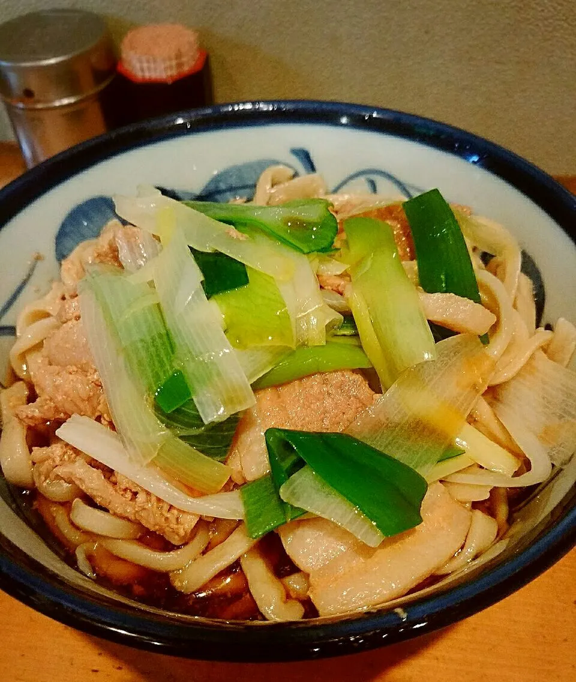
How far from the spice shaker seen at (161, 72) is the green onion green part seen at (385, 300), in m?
Looks like 0.24 m.
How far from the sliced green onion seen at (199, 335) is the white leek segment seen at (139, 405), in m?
Looks like 0.03 m.
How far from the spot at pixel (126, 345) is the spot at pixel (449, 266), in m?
Looks like 0.11 m.
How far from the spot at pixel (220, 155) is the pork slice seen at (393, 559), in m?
Looks like 0.18 m.
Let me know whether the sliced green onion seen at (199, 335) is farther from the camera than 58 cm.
No
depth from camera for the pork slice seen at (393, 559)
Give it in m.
Somewhere near 0.27 m.
